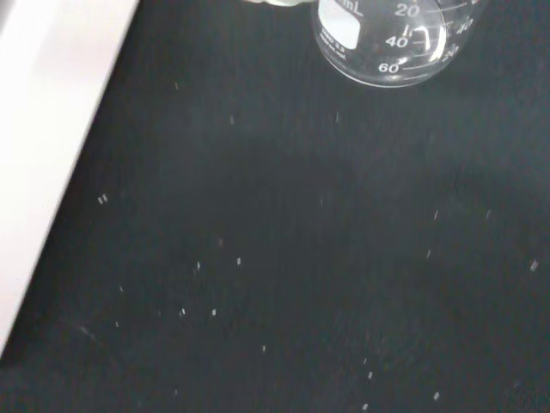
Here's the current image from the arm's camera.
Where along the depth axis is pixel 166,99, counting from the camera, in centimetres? 24 cm
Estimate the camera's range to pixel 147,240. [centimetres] 22 cm
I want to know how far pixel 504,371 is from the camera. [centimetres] 19 cm
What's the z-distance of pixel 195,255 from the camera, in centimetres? 22 cm
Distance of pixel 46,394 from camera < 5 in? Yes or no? no
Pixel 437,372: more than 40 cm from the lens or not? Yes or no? no
